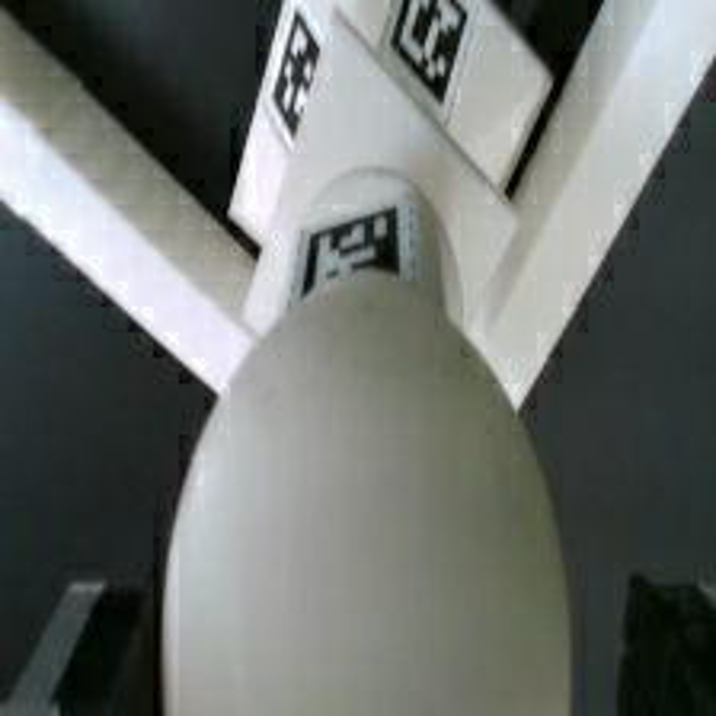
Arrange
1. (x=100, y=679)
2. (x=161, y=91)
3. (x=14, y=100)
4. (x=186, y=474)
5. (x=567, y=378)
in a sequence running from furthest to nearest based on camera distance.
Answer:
(x=186, y=474), (x=567, y=378), (x=161, y=91), (x=14, y=100), (x=100, y=679)

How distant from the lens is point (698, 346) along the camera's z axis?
20.5 centimetres

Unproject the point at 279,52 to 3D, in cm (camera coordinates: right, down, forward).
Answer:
(-2.9, -5.9, 17.7)

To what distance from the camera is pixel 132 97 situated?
192mm

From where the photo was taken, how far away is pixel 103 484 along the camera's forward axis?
9.57 inches

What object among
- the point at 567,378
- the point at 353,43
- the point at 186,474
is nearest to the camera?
the point at 353,43

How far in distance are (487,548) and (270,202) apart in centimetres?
13.2

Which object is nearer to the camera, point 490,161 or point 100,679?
point 100,679

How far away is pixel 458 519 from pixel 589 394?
16.4cm

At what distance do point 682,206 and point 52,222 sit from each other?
0.741ft

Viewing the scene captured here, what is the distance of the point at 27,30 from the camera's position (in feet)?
0.609

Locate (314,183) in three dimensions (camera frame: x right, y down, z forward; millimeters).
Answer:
(-13, -25, 135)

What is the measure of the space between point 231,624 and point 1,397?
0.215m

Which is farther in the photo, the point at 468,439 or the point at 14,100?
the point at 14,100

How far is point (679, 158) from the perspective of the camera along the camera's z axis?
184 millimetres

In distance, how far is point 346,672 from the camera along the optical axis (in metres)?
0.071

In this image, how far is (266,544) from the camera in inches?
2.93

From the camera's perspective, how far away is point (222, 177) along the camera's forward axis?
19.8 centimetres

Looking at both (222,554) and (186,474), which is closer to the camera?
(222,554)

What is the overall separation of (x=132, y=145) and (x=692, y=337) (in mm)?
223

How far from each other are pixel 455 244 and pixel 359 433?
6.9cm

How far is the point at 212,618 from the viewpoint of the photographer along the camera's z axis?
0.076 metres

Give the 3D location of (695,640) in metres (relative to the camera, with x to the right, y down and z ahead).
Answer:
(0.049, 0.024, 0.074)
